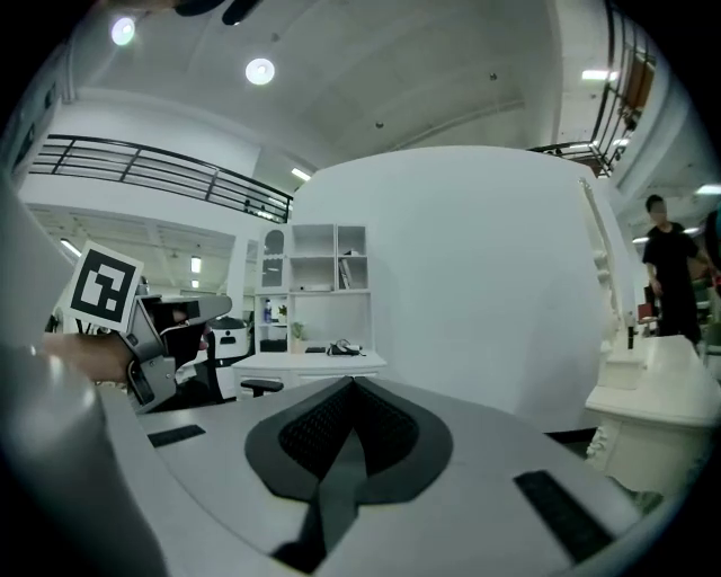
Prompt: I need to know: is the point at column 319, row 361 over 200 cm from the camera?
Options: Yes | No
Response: No

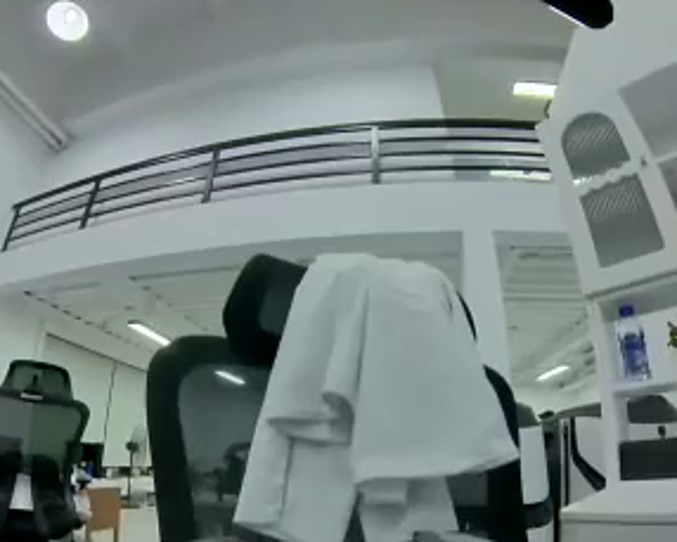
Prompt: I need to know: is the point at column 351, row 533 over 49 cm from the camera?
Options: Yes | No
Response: No

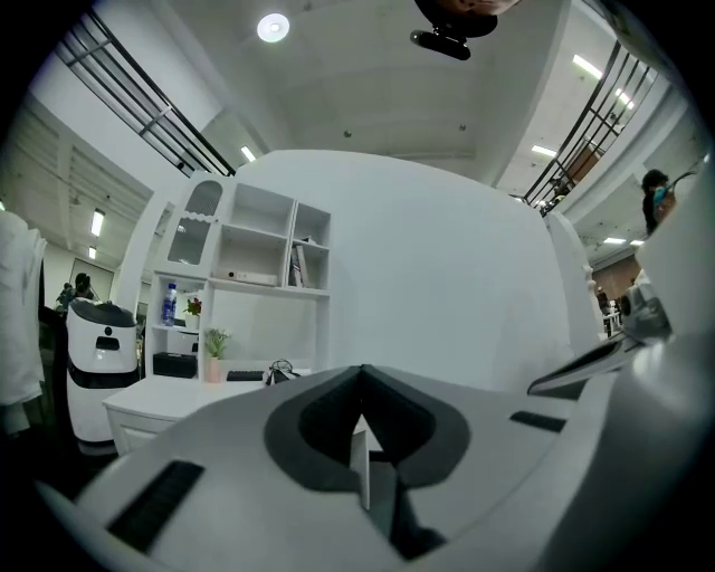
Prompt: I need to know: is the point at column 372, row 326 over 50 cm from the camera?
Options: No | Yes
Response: Yes

